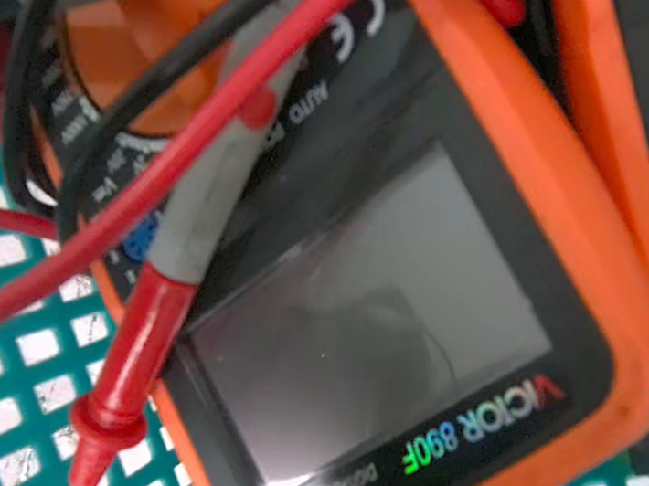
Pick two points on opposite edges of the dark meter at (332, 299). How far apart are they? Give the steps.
Actual size ≈ 7.9 cm
Edge pixels: (156, 393), (590, 163)
Apparent size = √((590 - 156)² + (393 - 163)²) = 491 px
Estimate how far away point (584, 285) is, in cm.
7.9
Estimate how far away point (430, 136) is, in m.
0.084
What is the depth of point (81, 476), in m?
0.112
